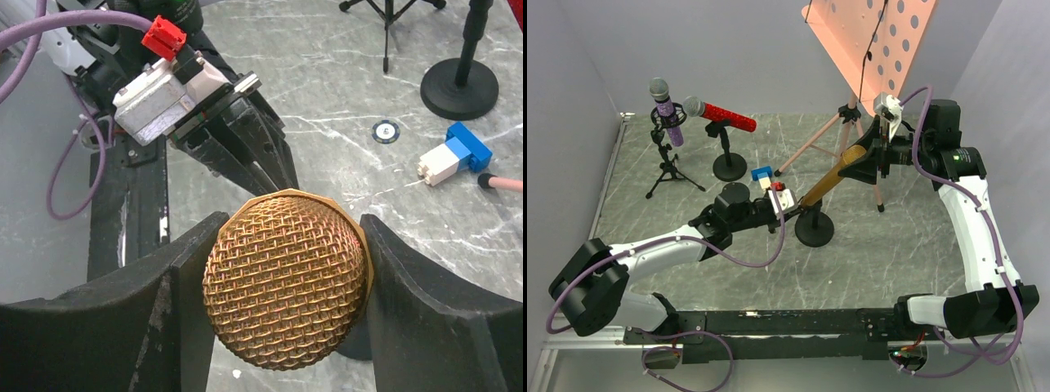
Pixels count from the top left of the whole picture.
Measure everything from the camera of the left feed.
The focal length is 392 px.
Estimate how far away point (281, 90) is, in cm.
64.4
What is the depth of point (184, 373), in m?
0.094
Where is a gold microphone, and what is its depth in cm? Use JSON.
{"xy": [286, 280], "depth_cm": 9.9}
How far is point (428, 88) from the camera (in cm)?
57.8
